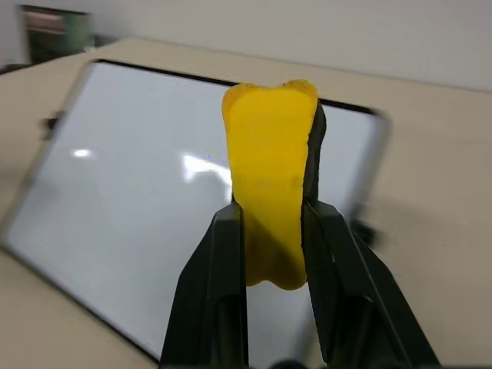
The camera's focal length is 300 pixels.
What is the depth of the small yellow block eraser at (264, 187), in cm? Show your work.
Real size ≈ 5.9 cm
Edges: (258, 282), (271, 87)
Size in pixels = sqrt((271 - 258)^2 + (282 - 87)^2) = 195 px
Depth = focal length * real size / size in pixels = 300 * 5.9 / 195 = 9.1 cm
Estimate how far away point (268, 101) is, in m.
0.090
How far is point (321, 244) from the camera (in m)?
0.075
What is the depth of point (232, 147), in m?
0.092
